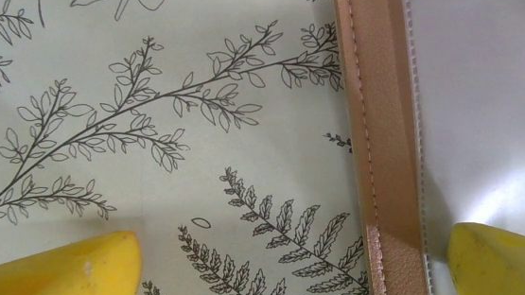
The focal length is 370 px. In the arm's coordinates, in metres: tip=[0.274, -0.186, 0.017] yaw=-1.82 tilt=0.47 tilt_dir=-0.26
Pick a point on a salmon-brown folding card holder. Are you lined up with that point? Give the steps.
Salmon-brown folding card holder: pixel (463, 62)
Going straight down, the gripper lands at: (293, 240)
Error right in the picture ≈ 0.045 m
Error up in the picture ≈ 0.047 m
Picture right, in the arm's axes = (cos(yaw), sin(yaw)) = (cos(-1.82), sin(-1.82)) = (-0.247, -0.969)
Picture up, in the arm's axes = (-sin(yaw), cos(yaw)) = (0.969, -0.247)
Move = error right * picture right + error up * picture up = 0.045 * (-0.247, -0.969) + 0.047 * (0.969, -0.247) = (0.034, -0.055) m
Target = tip + move = (0.274, -0.186) + (0.034, -0.055) = (0.308, -0.241) m
Length of the move = sqrt(0.034^2 + (-0.055)^2) = 0.065 m
Lined up (within 0.02 m)? 0.065 >= 0.02, so no
